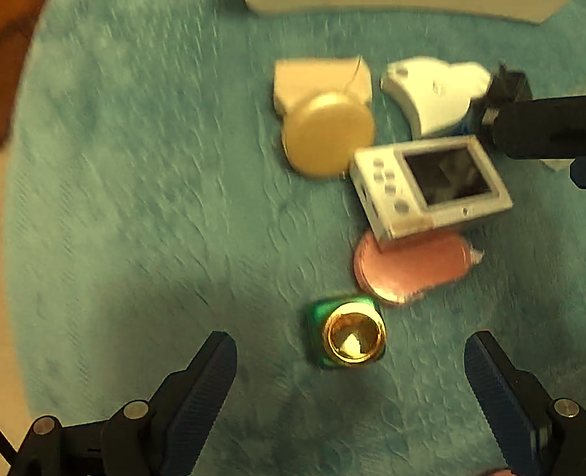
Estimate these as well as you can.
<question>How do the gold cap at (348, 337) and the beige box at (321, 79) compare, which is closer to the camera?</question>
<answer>the gold cap</answer>
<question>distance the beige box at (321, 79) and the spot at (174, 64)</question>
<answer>10.6 centimeters</answer>
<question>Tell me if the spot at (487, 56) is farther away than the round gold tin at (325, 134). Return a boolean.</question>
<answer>true</answer>
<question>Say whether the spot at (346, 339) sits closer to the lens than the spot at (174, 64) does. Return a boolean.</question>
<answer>true</answer>
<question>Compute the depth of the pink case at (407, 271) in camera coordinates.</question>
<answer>17.3 centimeters</answer>
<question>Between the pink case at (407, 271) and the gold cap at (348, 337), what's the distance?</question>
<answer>4.5 centimeters</answer>
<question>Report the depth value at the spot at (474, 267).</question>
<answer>19.3 centimeters</answer>
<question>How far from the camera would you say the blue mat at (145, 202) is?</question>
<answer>19.7 centimeters</answer>
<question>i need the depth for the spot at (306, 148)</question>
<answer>18.1 centimeters</answer>
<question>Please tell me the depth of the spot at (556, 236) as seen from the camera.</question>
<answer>19.9 centimeters</answer>
